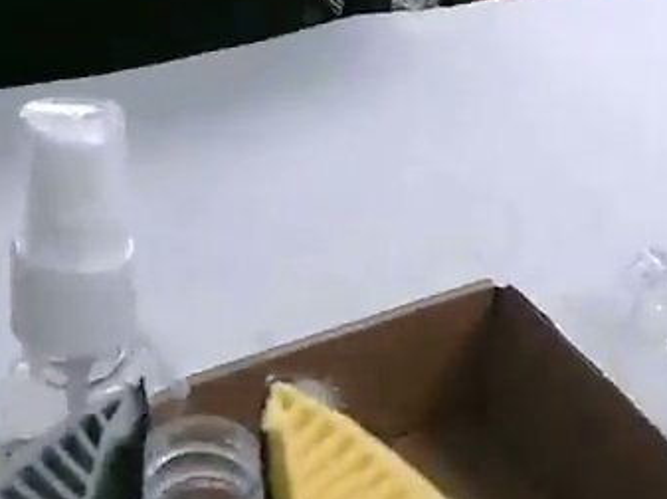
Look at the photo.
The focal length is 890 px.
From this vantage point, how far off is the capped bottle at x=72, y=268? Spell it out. one hundred fifty-two millimetres
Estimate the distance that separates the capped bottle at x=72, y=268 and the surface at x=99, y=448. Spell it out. fifty-two millimetres
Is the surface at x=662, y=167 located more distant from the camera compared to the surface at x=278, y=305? yep
